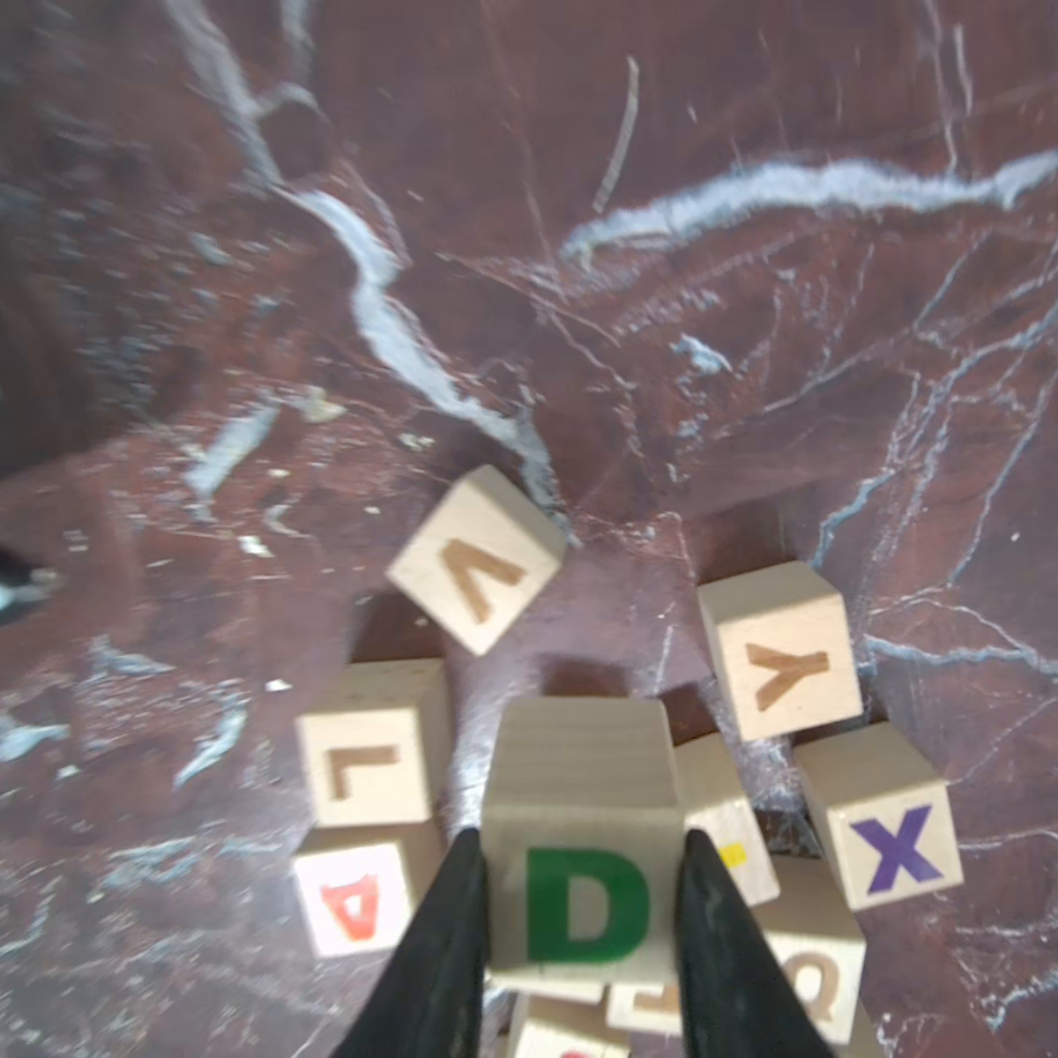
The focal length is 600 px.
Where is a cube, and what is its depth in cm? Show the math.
Location: (479, 560)
Endpoints: (429, 514), (530, 601)
Apparent span = √((530 - 429)² + (601 - 514)²) = 133 px
Real span ≈ 3.0 cm
Distance = focal length · real span / apparent span = 600 · 3.0 / 133 = 13.5 cm
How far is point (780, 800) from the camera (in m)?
0.18
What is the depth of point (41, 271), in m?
0.16
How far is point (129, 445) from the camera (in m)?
0.17
